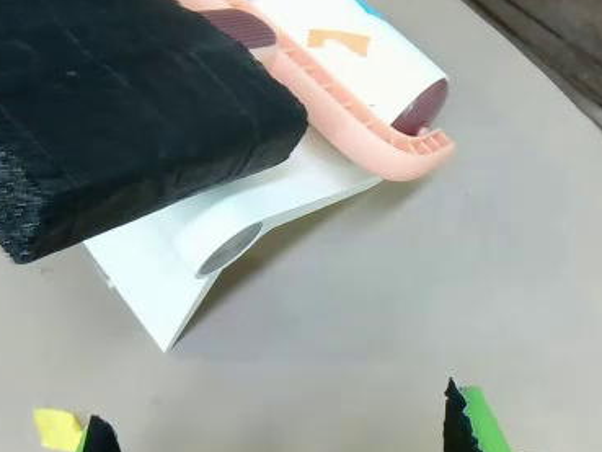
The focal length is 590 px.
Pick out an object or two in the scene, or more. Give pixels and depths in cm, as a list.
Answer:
- lint roller (304, 39): 18.8 cm
- white stand (168, 281): 20.9 cm

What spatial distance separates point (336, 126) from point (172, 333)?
10.9 cm

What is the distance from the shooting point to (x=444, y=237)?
24.2 centimetres

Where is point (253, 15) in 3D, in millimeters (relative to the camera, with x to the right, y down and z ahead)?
(-15, -68, 181)

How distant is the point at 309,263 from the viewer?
0.244 metres

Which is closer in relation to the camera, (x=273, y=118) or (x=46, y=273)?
(x=273, y=118)

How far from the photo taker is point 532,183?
244mm

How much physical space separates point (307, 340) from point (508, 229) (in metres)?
0.097

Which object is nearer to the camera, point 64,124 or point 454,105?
point 64,124

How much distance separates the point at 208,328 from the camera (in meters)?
0.242

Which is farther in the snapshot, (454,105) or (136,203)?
(454,105)

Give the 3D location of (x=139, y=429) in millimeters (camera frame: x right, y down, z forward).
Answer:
(-69, 87, 236)

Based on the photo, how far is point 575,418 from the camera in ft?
0.739

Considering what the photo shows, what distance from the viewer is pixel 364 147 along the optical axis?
0.175 meters

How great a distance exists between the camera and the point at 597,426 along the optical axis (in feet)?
0.734

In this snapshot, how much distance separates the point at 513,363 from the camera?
0.759 feet

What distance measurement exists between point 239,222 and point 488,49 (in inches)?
6.50
